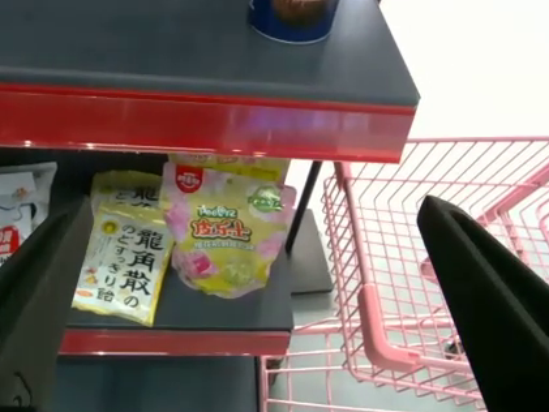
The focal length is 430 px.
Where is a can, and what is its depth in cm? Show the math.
Location: (290, 14)
Edges: (249, 17), (333, 17)
Size in the image = 333 − 249 = 84 px
Physical size ≈ 6.1 cm
Distance from the camera = focal length × physical size ÷ size in the image = 430 × 6.1 ÷ 84 = 31.2 cm
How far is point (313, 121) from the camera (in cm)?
28.9
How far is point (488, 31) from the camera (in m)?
2.417
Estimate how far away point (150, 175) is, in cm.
76.1
